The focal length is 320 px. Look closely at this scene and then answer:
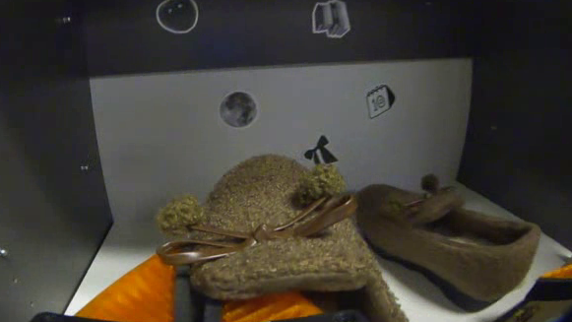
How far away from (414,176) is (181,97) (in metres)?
0.323

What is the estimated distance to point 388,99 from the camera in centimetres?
35.1

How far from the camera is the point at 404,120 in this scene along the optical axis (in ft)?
1.209

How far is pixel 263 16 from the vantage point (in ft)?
0.923

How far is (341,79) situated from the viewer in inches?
12.89

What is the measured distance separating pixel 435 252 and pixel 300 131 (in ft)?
0.666

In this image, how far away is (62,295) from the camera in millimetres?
192

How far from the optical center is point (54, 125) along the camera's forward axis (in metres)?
0.198

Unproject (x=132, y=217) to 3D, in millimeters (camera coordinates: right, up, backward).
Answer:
(-182, -87, -353)

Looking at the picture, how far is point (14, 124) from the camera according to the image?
0.141m

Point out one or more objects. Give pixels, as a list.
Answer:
- fuzzy brown pom-pom slipper [272, 226]

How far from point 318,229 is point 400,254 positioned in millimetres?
188

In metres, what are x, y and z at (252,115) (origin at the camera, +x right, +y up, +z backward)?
(-0.035, 0.053, -0.324)

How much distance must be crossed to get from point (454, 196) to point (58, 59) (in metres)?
0.363

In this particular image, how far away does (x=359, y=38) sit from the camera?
31.2 cm

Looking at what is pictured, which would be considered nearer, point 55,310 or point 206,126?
point 55,310

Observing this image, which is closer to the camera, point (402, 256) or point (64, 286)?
point (64, 286)

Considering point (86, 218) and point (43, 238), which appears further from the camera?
point (86, 218)
